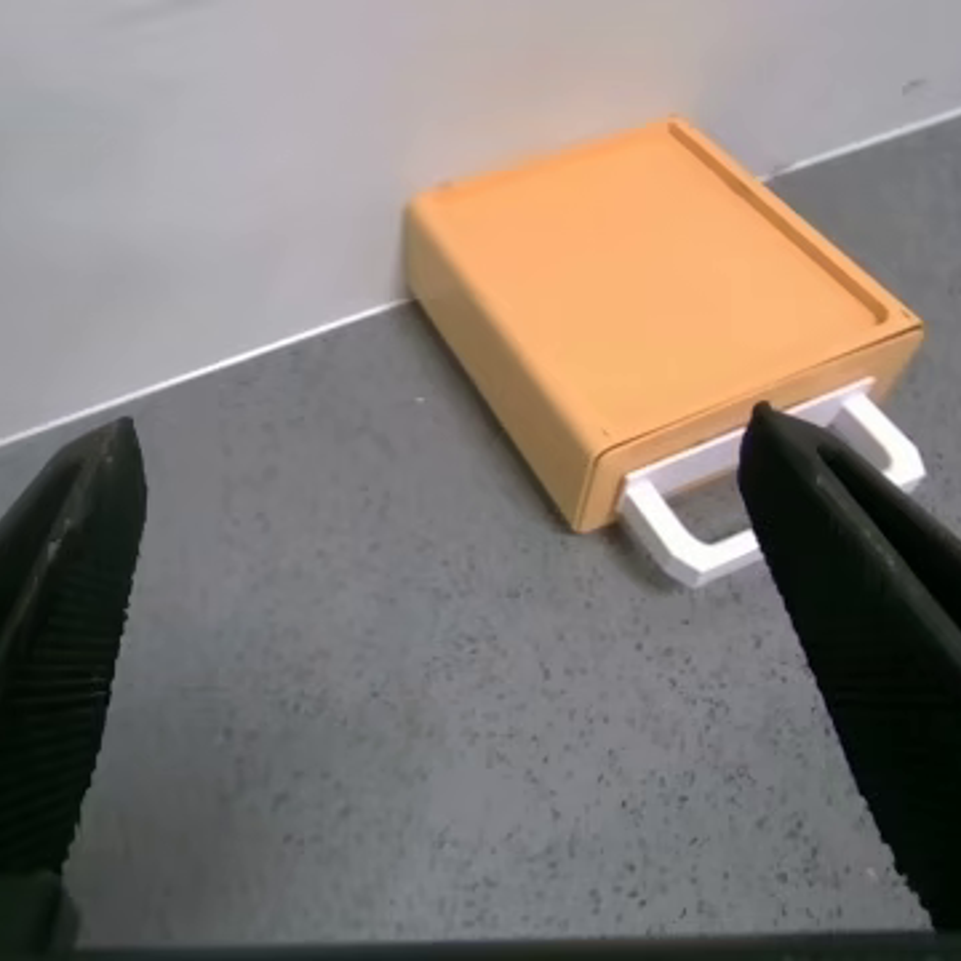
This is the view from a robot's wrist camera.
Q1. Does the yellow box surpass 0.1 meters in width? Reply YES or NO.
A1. YES

